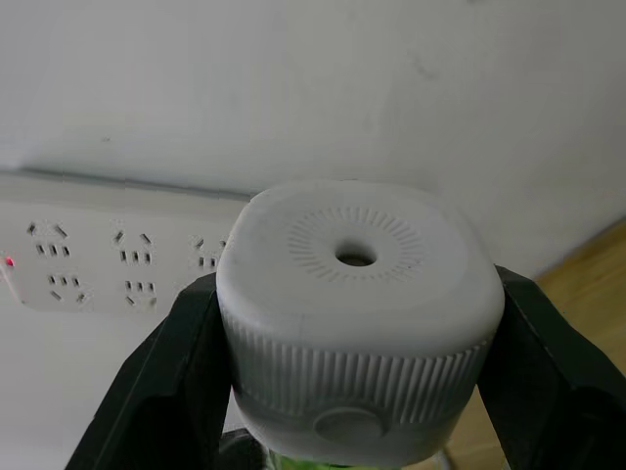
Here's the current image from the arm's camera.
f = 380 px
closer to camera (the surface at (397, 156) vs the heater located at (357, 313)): the heater located at (357, 313)
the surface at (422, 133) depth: 18 cm
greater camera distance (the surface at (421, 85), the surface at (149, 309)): the surface at (149, 309)
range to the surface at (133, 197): 19 cm
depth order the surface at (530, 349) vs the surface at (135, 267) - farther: the surface at (135, 267)
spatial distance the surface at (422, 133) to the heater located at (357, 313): 14 cm
